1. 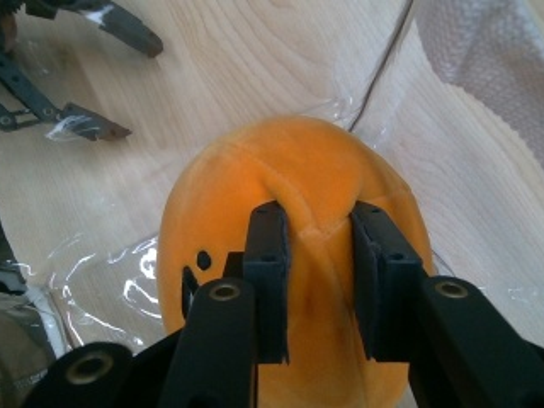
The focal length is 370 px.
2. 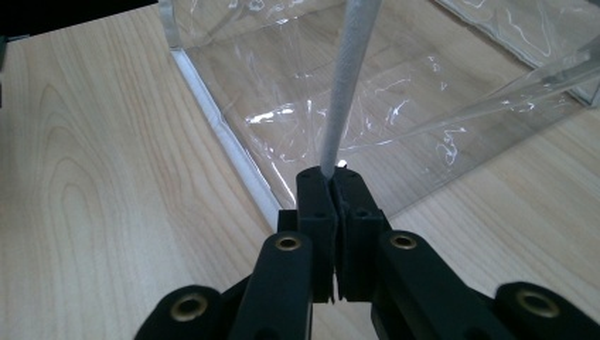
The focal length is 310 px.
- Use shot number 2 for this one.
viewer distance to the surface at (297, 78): 0.24 m
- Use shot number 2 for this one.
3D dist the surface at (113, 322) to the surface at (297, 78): 0.19 m
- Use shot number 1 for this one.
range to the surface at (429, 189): 0.25 m
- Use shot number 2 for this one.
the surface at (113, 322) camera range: 0.14 m
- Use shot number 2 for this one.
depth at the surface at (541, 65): 0.25 m
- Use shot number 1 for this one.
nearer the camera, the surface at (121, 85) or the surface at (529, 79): the surface at (529, 79)
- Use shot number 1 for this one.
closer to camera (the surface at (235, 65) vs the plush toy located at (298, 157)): the plush toy located at (298, 157)
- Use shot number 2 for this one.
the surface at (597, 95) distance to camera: 0.23 m
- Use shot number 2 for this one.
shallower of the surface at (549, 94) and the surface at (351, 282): the surface at (351, 282)
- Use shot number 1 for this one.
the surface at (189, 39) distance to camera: 0.28 m
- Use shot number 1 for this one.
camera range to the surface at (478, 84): 0.10 m
